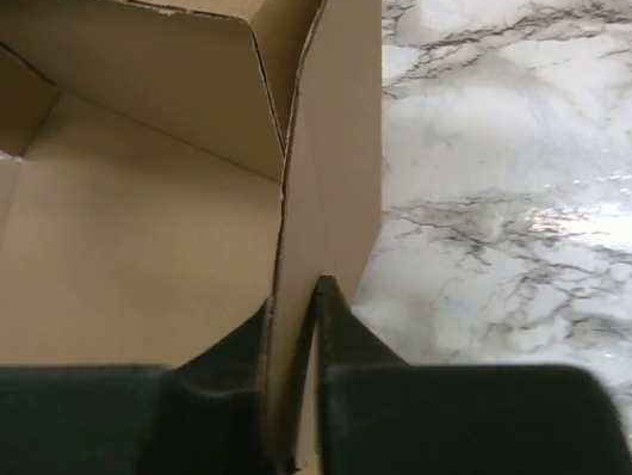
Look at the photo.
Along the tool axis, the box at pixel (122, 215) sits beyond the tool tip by 5 in.
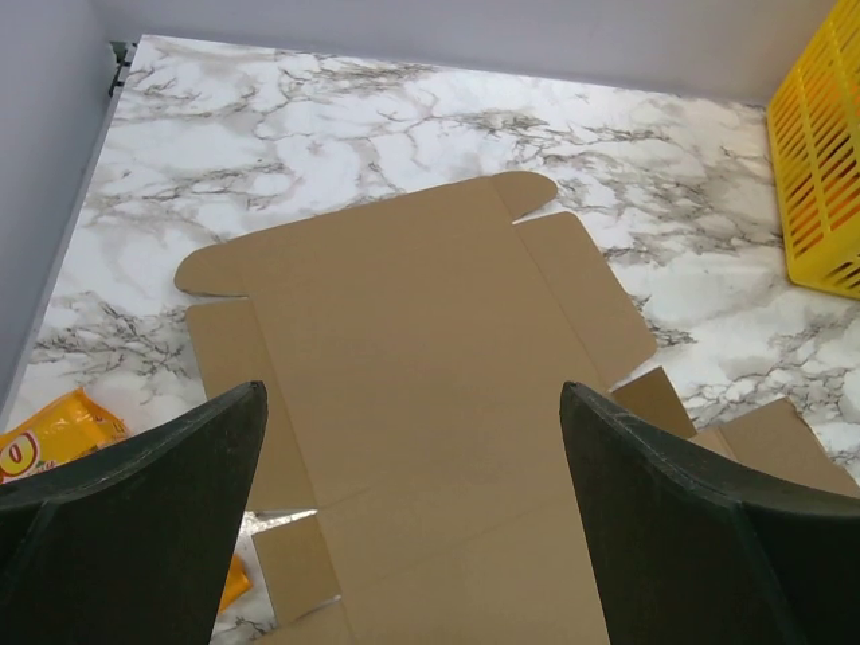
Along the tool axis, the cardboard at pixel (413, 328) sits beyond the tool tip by 8 in.
